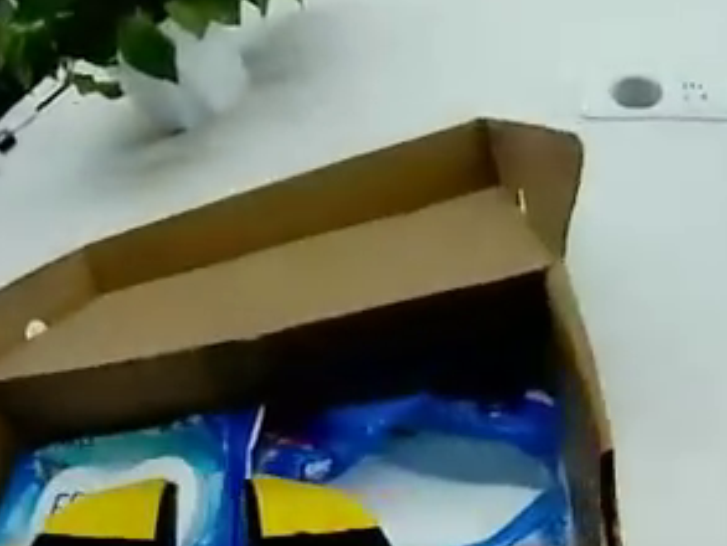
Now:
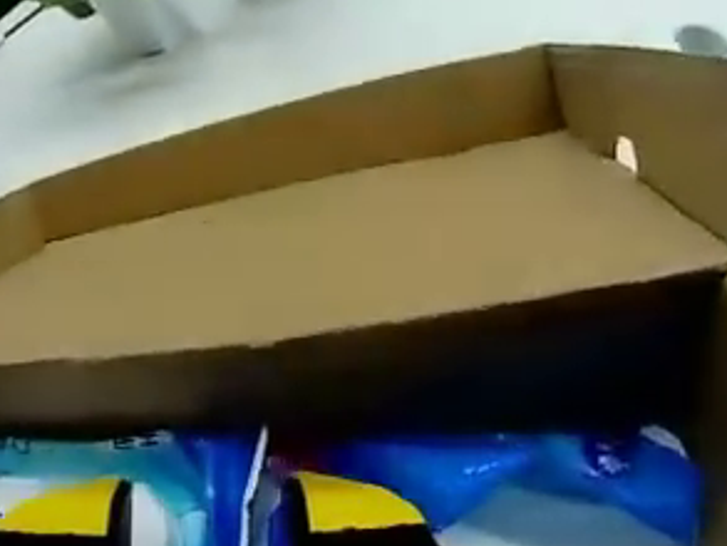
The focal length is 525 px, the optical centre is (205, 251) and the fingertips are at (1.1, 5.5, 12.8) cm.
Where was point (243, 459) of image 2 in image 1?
[247, 429]
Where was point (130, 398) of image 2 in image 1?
[170, 393]
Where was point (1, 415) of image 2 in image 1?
[70, 418]
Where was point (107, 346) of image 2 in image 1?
[155, 355]
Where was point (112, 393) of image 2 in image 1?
[158, 389]
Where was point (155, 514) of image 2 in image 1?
[190, 480]
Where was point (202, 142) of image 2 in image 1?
[218, 213]
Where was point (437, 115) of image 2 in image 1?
[393, 183]
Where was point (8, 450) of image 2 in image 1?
[74, 446]
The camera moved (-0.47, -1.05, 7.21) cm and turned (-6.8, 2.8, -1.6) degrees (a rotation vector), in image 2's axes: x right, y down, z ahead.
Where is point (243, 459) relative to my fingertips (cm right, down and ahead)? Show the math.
Match in image 1: (247, 429)
Lens distortion: small
With the camera's turn undone = (247, 429) rotated by (6.8, -2.8, 1.6) degrees = (216, 362)
Disparity in y = 362 - 459 = -97 px
Pixels from centre = 362 - 251 = 111 px
Depth = (focal length × move down - pixels from centre × move ahead) / disparity = (525 × (-1.05) - 111 × 7.21) / (-97) = (-551.25 - 800.31) / (-97) = -1351.56 / (-97) = 13.9 cm
Right of the camera ≈ 1.1 cm
Down from the camera ≈ 5.8 cm
From the fingertips = (right, down, depth) - fingertips = (1.1, 5.8, 13.9) - (1.1, 5.5, 12.8) = (0.0, 0.3, 1.1) cm
Between the fingers? maybe
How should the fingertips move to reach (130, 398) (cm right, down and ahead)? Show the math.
Match in image 1: (170, 393)
Lens distortion: small
With the camera's turn undone = (170, 393) rotated by (6.8, -2.8, 1.6) degrees = (142, 327)
Disparity in y = 327 - 398 = -71 px
Pixels from centre = 327 - 251 = 76 px
Depth = (focal length × move down - pixels from centre × move ahead) / disparity = (525 × (-1.05) - 76 × 7.21) / (-71) = (-551.25 - 547.96) / (-71) = -1099.21 / (-71) = 15.5 cm
Right of the camera ≈ -2.3 cm
Down from the camera ≈ 4.5 cm
From the fingertips = (right, down, depth) - fingertips = (-2.3, 4.5, 15.5) - (1.1, 5.5, 12.8) = (-3.4, -1.0, 2.7) cm
Between the fingers? no
